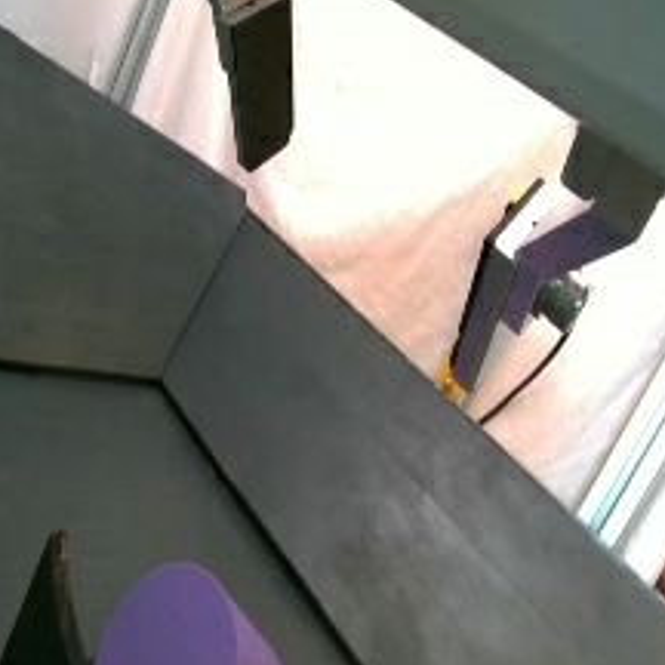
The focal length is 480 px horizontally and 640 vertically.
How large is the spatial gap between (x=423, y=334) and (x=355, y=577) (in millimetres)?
269

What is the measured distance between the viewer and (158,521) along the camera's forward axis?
13.60 inches

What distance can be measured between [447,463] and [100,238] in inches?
13.95

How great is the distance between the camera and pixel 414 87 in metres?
0.628

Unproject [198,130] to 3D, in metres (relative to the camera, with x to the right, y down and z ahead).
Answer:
(-0.240, -0.271, 0.859)

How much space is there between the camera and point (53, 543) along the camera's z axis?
181 millimetres

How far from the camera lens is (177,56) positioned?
2.898 feet

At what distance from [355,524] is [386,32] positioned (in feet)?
1.670

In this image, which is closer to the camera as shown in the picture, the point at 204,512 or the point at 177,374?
the point at 204,512

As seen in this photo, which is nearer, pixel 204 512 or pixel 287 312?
pixel 204 512

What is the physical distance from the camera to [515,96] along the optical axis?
0.552 metres

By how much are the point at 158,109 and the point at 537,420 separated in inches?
30.11

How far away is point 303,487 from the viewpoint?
42.2 centimetres

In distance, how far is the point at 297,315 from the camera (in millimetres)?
531

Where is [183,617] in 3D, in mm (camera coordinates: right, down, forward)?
(-51, 73, 164)

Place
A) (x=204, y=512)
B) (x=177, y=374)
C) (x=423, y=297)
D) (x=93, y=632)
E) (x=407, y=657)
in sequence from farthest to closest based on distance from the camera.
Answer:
(x=423, y=297), (x=177, y=374), (x=204, y=512), (x=407, y=657), (x=93, y=632)

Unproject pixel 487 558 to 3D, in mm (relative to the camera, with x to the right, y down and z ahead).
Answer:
(127, 139, 394)

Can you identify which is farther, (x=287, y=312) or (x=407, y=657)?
(x=287, y=312)

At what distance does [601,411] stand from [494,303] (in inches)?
18.39

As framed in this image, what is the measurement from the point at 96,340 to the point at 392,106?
42.6 centimetres

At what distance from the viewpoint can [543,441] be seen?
52.4 centimetres

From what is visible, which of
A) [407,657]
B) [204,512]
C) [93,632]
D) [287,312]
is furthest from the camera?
[287,312]

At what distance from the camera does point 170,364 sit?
493 mm
